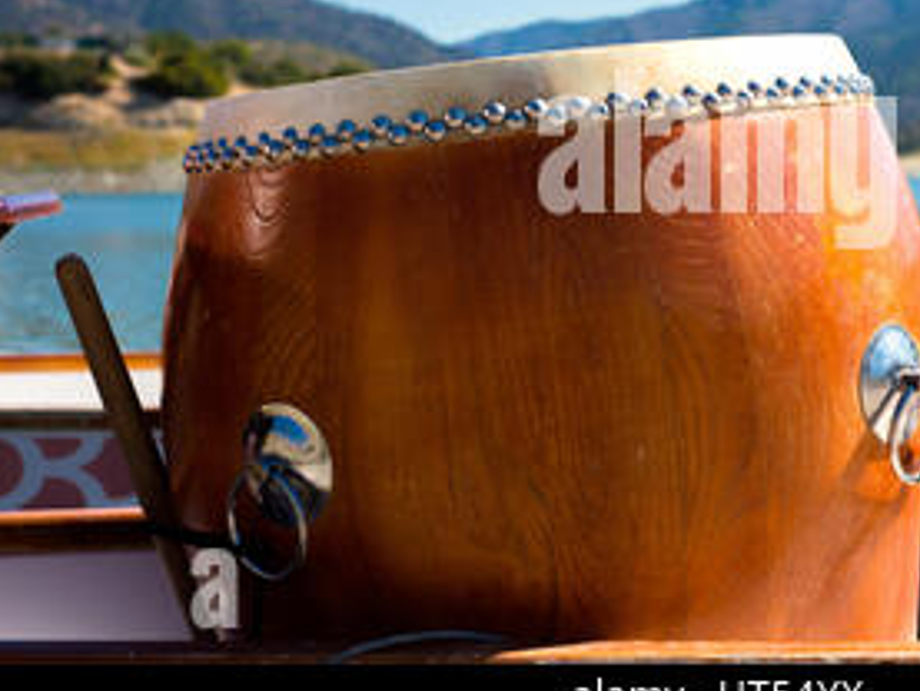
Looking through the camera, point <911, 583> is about 1.43 m away.
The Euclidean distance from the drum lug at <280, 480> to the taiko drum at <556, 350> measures 0.19 m.
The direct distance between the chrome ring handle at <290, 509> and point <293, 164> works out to 0.21 m.
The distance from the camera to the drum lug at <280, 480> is 1.28 m.
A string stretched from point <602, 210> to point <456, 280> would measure 0.10 m.
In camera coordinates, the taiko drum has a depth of 1.25 m.
